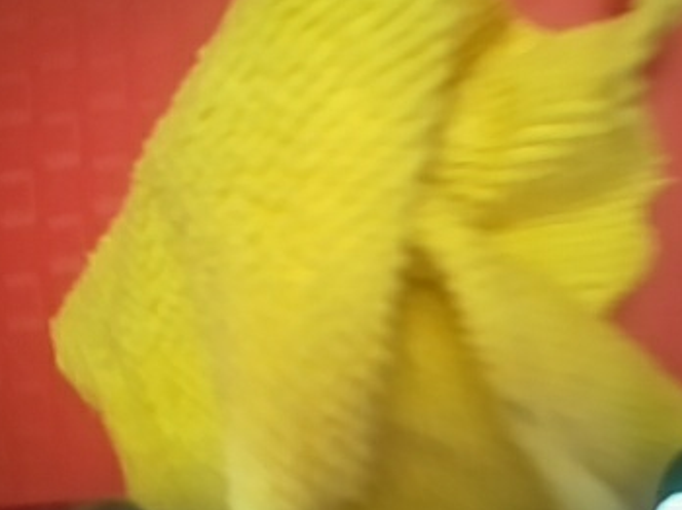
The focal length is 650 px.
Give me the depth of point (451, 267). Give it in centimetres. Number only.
6.6
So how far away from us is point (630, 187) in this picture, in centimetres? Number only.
7.6
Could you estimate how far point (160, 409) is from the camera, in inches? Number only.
3.0
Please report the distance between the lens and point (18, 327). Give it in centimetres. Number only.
9.9
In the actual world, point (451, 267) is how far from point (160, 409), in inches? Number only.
1.5
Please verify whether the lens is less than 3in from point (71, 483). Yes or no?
no
